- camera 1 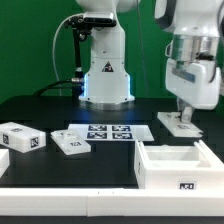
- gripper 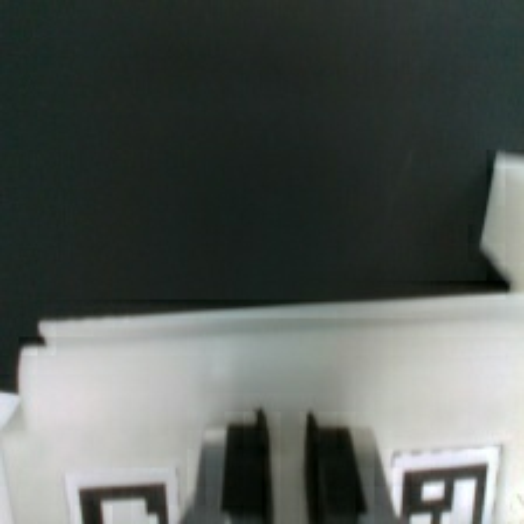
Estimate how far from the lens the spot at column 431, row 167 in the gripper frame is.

Depth: 5.4 in.

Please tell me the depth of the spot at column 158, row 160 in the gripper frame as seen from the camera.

Depth: 5.4 in.

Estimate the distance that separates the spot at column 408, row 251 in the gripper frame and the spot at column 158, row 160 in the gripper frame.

3.8 in

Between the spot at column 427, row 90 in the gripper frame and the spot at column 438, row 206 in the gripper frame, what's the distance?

My estimate is 1.0 in.

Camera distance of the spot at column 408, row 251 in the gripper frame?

5.7 in, roughly.

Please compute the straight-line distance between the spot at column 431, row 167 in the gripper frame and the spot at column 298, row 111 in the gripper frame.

About 2.0 in, straight-line.

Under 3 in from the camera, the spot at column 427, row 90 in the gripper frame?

No.

